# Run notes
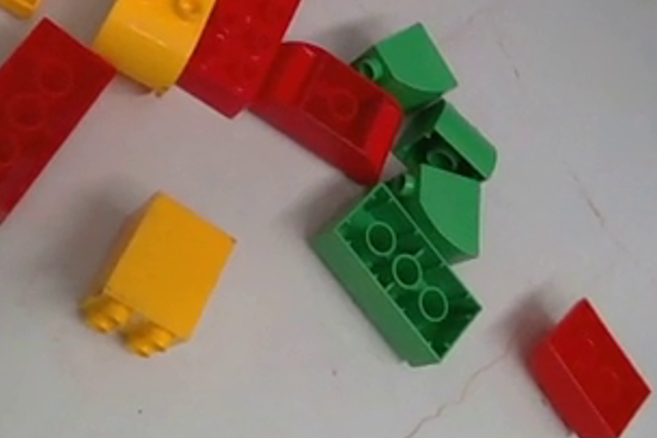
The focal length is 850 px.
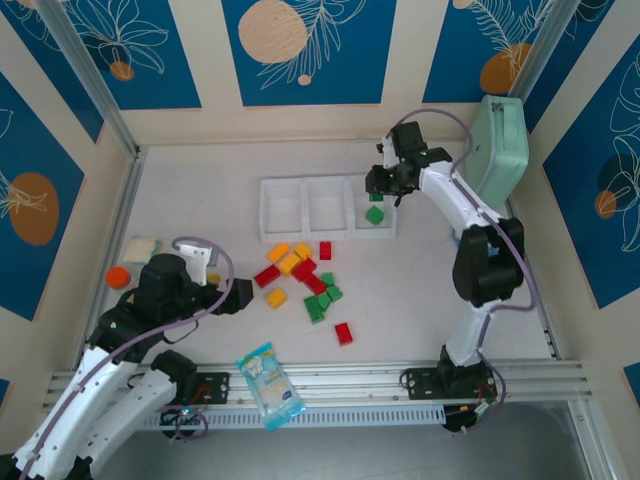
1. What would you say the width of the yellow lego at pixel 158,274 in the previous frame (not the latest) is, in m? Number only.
0.034
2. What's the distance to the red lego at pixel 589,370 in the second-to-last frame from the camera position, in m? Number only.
0.338
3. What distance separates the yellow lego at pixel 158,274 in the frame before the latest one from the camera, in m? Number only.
0.267
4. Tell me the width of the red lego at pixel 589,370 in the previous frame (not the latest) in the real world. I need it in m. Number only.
0.050
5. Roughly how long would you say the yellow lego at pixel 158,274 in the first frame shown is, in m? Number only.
0.049
